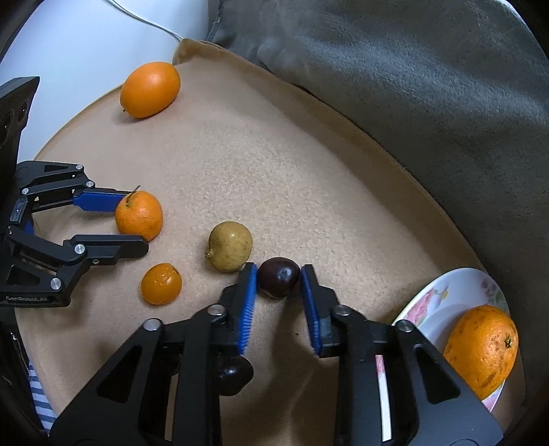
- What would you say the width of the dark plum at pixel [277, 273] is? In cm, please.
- 2.1 cm
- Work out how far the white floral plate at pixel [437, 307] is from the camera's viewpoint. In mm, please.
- 97 mm
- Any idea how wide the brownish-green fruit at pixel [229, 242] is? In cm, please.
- 2.4 cm
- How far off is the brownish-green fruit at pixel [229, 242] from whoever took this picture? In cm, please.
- 10.9 cm
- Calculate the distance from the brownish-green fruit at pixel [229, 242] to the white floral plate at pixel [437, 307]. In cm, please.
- 13.6 cm
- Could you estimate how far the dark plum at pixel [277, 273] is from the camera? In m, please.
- 0.108 m
